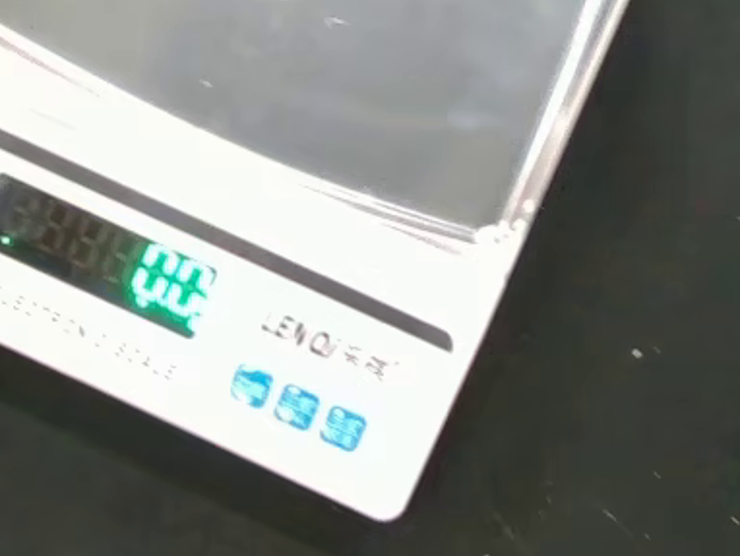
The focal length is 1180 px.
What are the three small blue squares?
They are the buttons on the front panel of the electronic scale.

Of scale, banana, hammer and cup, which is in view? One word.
Scale

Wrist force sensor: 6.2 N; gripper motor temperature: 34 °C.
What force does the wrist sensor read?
The wrist force sensor reads 6.2 N.

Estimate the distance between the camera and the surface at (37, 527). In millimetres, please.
Around 393 mm.

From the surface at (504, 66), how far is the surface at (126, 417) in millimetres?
Around 172 mm.

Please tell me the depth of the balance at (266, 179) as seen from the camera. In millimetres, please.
Around 364 mm.

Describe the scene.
A white electronic device with a clear tray on top sits at an angle on a dark surface. Its front panel has glowing digits and a short row of buttons. A few small pale specks and scratches mark the surface around it.

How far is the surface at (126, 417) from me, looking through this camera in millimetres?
Around 403 mm.

